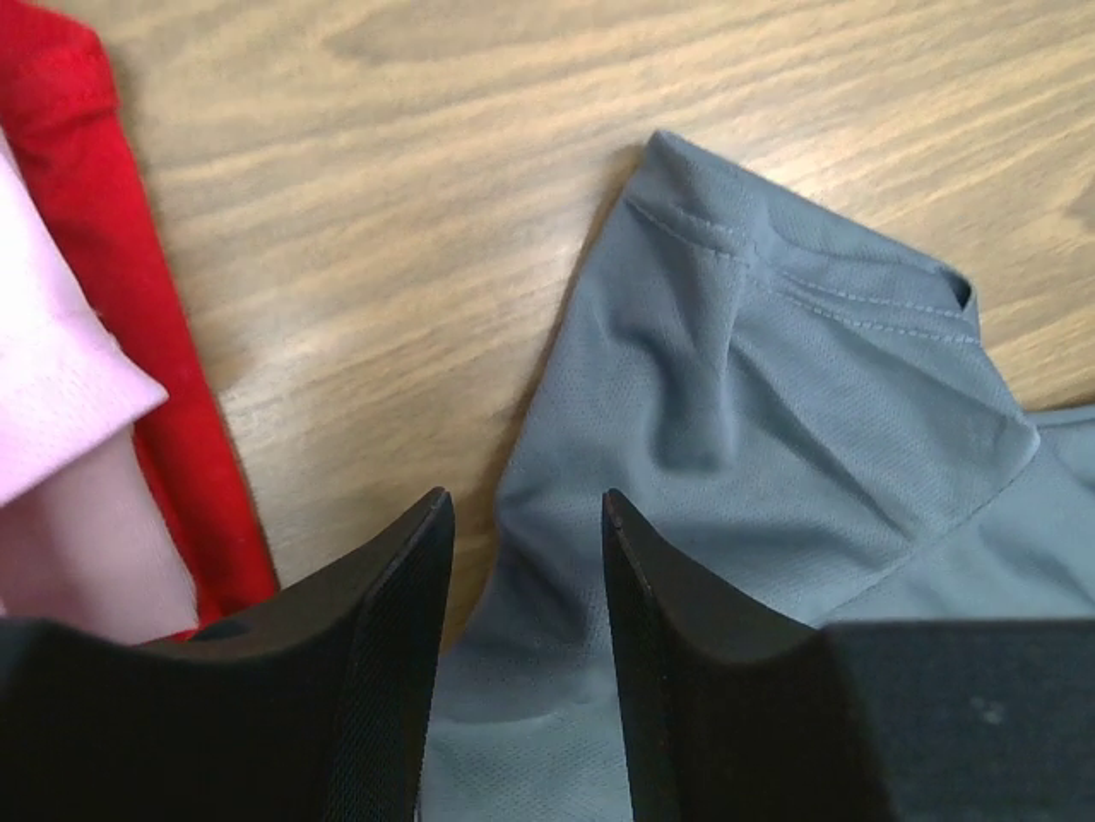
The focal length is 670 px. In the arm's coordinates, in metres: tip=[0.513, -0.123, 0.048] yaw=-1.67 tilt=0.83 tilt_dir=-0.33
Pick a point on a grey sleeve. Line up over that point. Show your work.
Grey sleeve: at (804, 428)
Going straight down, the gripper lands at: (506, 486)
Error right in the image ≈ 0.085 m
Error up in the image ≈ 0.012 m
Image right, in the arm's axes = (cos(yaw), sin(yaw)) = (cos(-1.67), sin(-1.67)) = (-0.099, -0.995)
Image up, in the arm's axes = (-sin(yaw), cos(yaw)) = (0.995, -0.099)
Move = error right × image right + error up × image up = 0.085 × (-0.099, -0.995) + 0.012 × (0.995, -0.099) = (0.004, -0.086) m
Target = tip + move = (0.513, -0.123) + (0.004, -0.086) = (0.517, -0.209) m
Distance to move = √(0.004² + (-0.086)²) = 0.086 m
Already lined up (within 0.02 m)? 0.086 ≥ 0.02, so no
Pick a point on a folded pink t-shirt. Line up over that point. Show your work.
Folded pink t-shirt: at (53, 394)
Going straight down, the gripper lands at: (506, 486)
Error right in the image ≈ -0.079 m
Error up in the image ≈ 0.027 m
Image right, in the arm's axes = (cos(yaw), sin(yaw)) = (cos(-1.67), sin(-1.67)) = (-0.099, -0.995)
Image up, in the arm's axes = (-sin(yaw), cos(yaw)) = (0.995, -0.099)
Move = error right × image right + error up × image up = -0.079 × (-0.099, -0.995) + 0.027 × (0.995, -0.099) = (0.035, 0.076) m
Target = tip + move = (0.513, -0.123) + (0.035, 0.076) = (0.548, -0.047) m
Distance to move = √(0.035² + 0.076²) = 0.084 m
Already lined up (within 0.02 m)? 0.084 ≥ 0.02, so no
